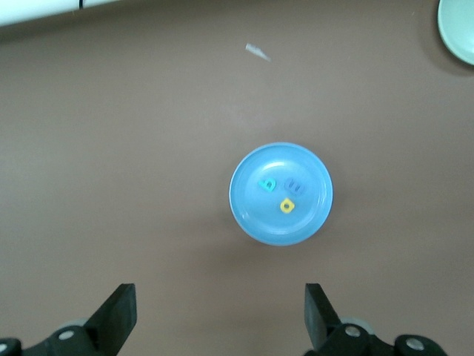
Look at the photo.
[INFO] wrist-cam vertical offset from the tool axis to the blue plate at x=280, y=190: Up by 0.8 centimetres.
[INFO] the blue plate at x=280, y=190 ahead of fingertips along the approach axis: 40.5 centimetres.
[INFO] L/R of the blue plate at x=280, y=190 w.r.t. gripper: Right.
